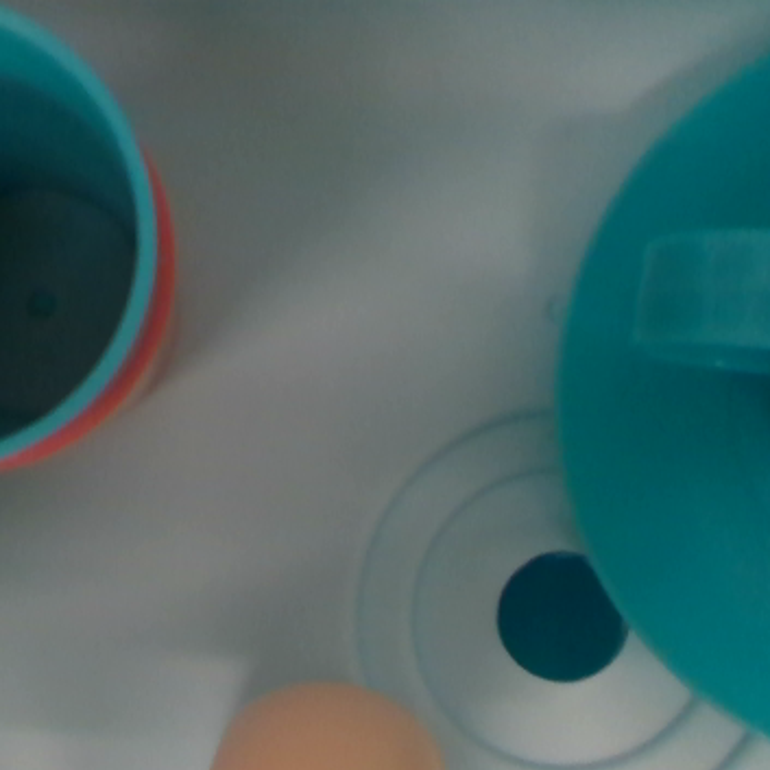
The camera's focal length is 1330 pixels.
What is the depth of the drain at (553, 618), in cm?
18.6
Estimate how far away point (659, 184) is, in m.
0.17
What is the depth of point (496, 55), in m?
0.18
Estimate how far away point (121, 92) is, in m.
0.18
